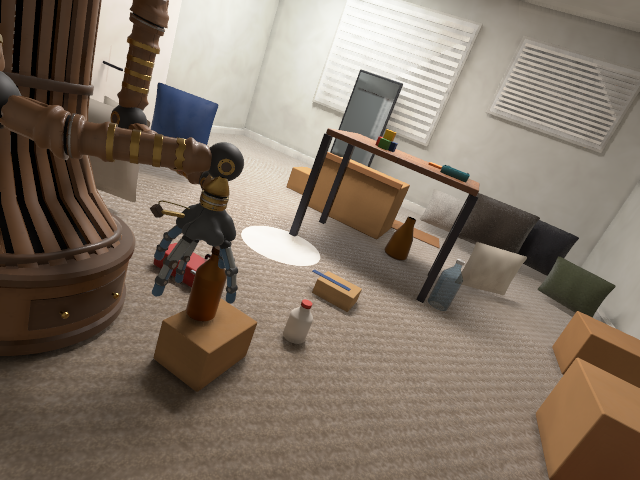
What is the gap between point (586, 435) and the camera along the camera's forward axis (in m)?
1.30

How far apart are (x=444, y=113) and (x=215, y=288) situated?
14.162ft

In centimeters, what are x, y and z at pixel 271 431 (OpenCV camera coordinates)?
(-14.8, 58.5, 115.8)

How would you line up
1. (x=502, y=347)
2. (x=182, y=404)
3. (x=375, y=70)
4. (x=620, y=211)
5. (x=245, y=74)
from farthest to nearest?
(x=245, y=74) > (x=375, y=70) > (x=620, y=211) > (x=502, y=347) > (x=182, y=404)

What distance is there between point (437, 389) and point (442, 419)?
0.579ft

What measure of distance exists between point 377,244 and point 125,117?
2319 mm

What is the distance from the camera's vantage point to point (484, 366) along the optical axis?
1971 mm

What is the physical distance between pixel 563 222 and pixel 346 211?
2.83 meters

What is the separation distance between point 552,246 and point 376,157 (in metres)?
2.38

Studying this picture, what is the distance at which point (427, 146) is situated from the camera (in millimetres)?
4850

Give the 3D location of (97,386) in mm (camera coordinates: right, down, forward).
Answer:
(-640, 422, 1090)

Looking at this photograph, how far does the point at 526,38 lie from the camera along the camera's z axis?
164.35 inches

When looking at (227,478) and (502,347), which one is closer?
(227,478)

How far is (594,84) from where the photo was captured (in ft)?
13.13

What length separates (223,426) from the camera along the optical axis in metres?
1.11

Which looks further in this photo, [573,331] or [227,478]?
[573,331]

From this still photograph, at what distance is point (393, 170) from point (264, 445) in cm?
440.8

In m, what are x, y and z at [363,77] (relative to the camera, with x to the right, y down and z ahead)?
(0.549, -2.051, 4.781)

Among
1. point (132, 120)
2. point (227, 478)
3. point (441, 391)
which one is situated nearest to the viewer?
point (227, 478)

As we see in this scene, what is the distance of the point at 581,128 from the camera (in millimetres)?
4139

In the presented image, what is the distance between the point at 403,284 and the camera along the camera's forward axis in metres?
2.60

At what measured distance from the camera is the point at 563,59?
13.381 ft

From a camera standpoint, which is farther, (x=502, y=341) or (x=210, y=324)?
(x=502, y=341)
